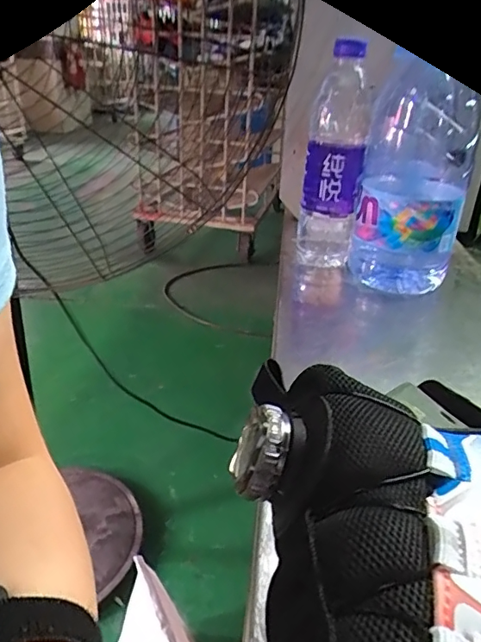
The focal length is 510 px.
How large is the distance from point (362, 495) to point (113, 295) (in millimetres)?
2048

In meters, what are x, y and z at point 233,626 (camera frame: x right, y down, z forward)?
(-0.014, 0.570, 0.957)

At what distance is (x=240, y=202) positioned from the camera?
2.21m

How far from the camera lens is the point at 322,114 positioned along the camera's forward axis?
49.1 centimetres

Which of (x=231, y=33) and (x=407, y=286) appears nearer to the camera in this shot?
(x=407, y=286)

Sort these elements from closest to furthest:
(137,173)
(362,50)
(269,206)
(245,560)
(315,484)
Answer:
(315,484) < (362,50) < (245,560) < (137,173) < (269,206)

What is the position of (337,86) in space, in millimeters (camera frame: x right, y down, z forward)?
(90, -216, 475)

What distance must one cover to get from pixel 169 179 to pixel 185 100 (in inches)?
13.33

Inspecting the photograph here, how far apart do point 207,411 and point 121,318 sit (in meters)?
0.64

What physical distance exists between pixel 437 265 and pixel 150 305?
1.56m

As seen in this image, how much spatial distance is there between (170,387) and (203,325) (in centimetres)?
25.1

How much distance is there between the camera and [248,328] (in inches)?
64.66

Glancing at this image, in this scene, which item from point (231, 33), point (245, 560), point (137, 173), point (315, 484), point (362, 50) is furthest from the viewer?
point (137, 173)

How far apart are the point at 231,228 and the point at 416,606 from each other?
216.7cm

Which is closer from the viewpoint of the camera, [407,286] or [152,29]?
[407,286]

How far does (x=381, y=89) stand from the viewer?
0.53 m

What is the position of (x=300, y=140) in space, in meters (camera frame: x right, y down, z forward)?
(0.078, -0.234, 0.666)

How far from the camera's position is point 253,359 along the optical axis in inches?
59.58

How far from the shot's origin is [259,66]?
2.10 meters

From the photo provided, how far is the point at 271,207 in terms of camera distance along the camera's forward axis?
8.396ft

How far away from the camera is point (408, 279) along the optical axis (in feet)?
1.73

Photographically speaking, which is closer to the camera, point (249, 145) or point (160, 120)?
point (249, 145)

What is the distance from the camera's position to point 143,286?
6.929ft
